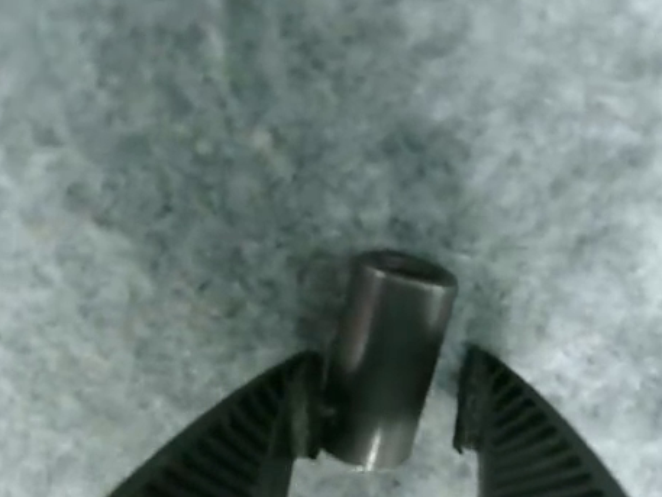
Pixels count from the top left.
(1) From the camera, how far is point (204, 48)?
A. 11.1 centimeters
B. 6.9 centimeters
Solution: A.
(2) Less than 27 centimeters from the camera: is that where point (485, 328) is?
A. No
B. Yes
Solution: B.
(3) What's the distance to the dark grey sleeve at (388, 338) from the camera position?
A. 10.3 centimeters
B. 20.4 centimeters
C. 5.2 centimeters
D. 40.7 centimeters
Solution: A.
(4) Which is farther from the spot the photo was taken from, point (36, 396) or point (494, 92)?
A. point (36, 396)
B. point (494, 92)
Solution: A.
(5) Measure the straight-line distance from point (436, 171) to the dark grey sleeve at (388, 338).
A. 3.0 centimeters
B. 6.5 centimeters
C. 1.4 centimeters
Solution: A.
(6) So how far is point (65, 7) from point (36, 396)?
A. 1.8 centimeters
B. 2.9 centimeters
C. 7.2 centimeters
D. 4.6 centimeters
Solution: C.
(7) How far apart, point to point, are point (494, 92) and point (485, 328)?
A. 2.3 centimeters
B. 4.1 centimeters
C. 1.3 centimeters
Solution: B.
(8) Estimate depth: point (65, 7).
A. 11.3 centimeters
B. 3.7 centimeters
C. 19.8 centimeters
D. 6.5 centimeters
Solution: A.
